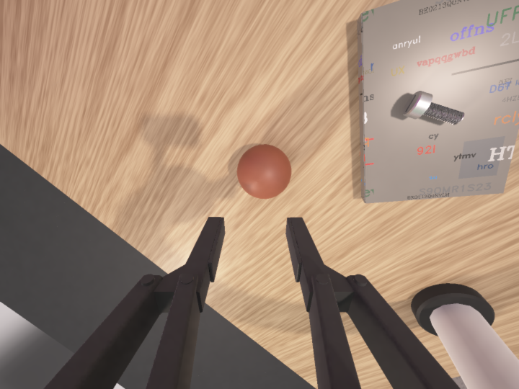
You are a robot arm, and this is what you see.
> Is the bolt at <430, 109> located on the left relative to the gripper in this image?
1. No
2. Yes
1
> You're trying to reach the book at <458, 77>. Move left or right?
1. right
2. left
1
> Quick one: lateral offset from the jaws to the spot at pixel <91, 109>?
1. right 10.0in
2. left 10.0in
2
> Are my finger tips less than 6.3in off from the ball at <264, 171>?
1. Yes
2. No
1
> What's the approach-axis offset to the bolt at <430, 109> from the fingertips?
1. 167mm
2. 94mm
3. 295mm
2
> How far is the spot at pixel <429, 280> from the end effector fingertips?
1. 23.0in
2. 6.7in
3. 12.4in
3
